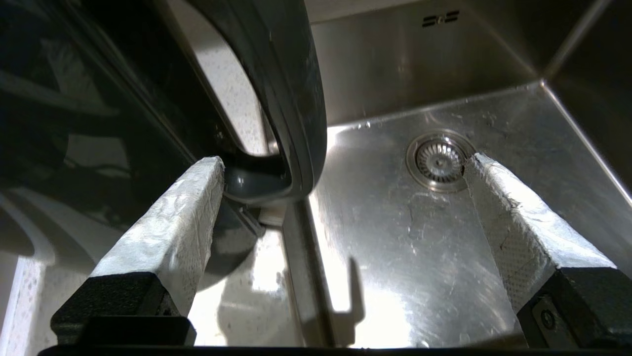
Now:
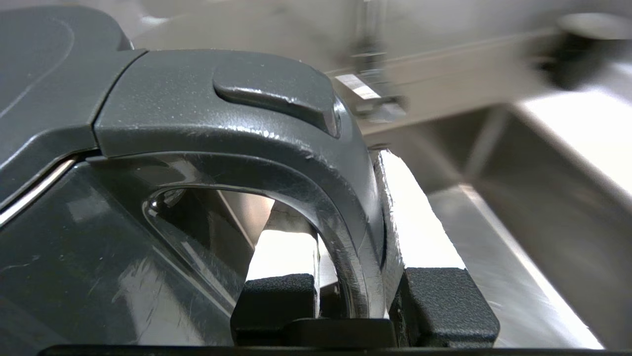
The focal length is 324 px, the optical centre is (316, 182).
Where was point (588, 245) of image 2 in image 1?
out of view
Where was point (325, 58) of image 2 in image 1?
out of view
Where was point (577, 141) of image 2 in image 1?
out of view
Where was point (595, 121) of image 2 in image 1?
out of view
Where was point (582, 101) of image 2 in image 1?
out of view
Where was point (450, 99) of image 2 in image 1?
out of view
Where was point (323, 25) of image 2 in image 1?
out of view
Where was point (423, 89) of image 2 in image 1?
out of view
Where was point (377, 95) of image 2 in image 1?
out of view
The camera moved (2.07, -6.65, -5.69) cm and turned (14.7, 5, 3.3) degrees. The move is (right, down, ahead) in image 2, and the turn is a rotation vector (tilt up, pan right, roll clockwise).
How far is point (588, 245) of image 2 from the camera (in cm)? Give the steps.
Match in image 1: out of view, so can't triangulate
Estimated depth ~ 47.6 cm
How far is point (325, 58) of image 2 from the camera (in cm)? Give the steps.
Match in image 1: out of view, so can't triangulate
Estimated depth ~ 49.7 cm
